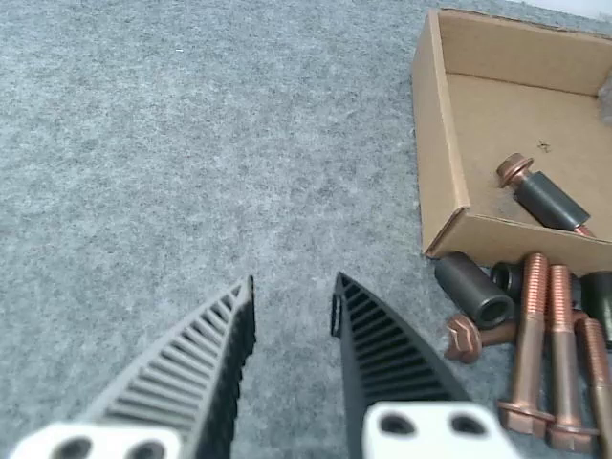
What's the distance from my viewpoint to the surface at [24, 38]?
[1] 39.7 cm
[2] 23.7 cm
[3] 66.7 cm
2

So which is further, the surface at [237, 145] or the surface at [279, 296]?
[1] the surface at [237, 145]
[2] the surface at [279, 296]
1

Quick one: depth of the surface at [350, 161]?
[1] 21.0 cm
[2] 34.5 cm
1

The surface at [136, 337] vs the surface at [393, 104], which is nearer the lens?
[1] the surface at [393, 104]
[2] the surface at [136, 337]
2

